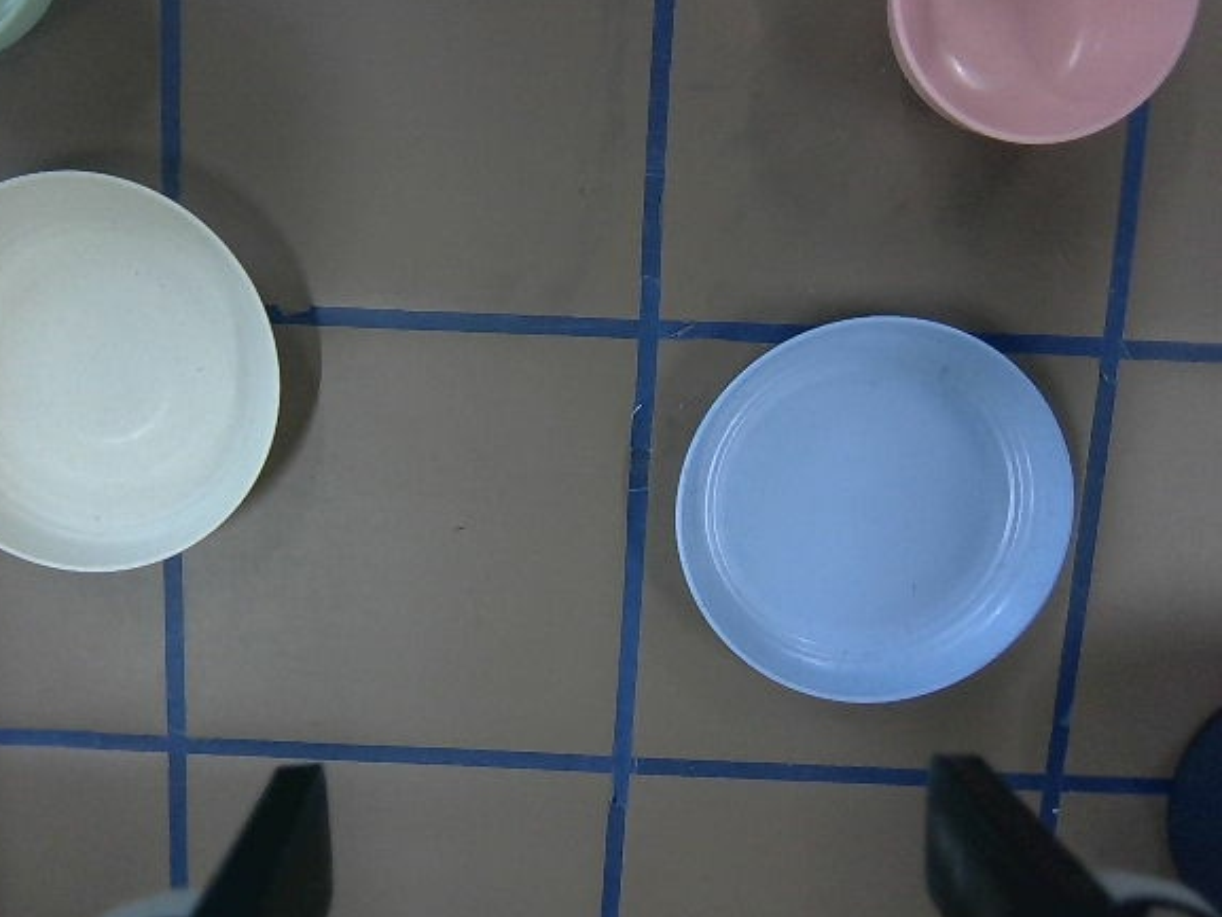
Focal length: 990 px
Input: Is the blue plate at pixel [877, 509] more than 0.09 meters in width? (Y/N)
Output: Y
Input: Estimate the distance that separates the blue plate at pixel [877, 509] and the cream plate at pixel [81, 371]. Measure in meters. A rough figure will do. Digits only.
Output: 0.42
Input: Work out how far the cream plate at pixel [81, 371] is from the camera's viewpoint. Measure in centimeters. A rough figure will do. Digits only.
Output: 51
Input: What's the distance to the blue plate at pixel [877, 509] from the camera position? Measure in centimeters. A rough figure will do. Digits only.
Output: 52
